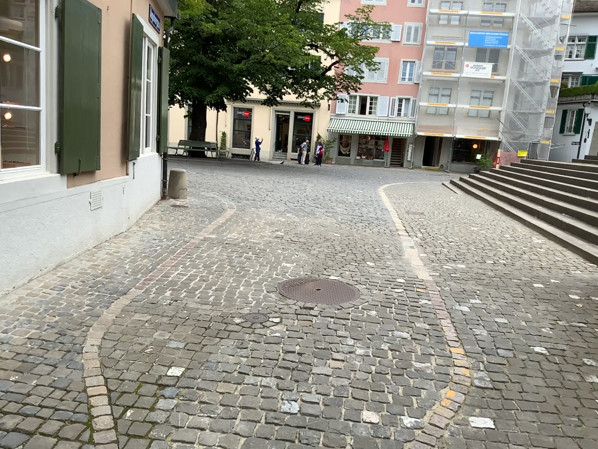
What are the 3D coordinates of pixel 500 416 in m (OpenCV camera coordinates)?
(1.06, 0.98, 2.55)

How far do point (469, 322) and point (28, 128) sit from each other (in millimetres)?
3772

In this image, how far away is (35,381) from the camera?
8.27ft

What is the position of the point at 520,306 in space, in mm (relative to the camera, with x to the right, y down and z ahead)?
(1956, 703, 4293)

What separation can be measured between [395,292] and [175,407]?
8.22ft

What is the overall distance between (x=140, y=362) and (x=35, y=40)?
2.72 meters

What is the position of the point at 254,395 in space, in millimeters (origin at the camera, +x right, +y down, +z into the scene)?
(-204, 879, 2568)

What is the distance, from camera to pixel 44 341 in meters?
2.94

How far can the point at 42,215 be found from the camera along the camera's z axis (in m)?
3.86

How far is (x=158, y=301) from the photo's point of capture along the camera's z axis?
3.74 m

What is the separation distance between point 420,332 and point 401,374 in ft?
2.36

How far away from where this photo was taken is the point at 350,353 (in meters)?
3.14

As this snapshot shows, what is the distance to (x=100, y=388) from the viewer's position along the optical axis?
2516 mm

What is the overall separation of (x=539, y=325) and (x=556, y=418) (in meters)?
1.45

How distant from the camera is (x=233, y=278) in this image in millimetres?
4461

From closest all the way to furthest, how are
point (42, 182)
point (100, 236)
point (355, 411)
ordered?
1. point (355, 411)
2. point (42, 182)
3. point (100, 236)

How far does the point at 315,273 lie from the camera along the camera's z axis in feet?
15.7

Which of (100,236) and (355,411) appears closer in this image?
(355,411)

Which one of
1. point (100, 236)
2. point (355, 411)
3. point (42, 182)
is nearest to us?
point (355, 411)

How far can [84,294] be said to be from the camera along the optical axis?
3.69 meters

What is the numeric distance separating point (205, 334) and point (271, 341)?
1.41 feet

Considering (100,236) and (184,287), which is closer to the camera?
(184,287)
